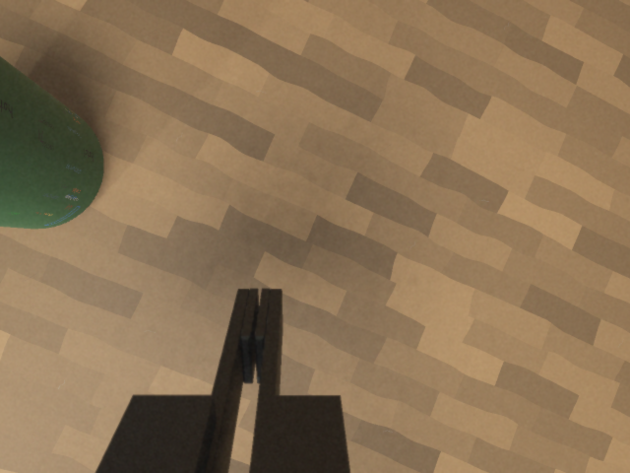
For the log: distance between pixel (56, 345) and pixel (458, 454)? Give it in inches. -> Approximately 10.2 in
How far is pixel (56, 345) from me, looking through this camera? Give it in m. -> Approximately 0.227 m
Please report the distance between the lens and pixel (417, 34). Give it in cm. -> Approximately 26.8 cm
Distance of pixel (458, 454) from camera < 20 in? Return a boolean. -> True
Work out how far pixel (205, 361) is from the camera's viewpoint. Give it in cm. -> Approximately 24.1 cm
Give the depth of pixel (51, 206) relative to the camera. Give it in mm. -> Approximately 190 mm
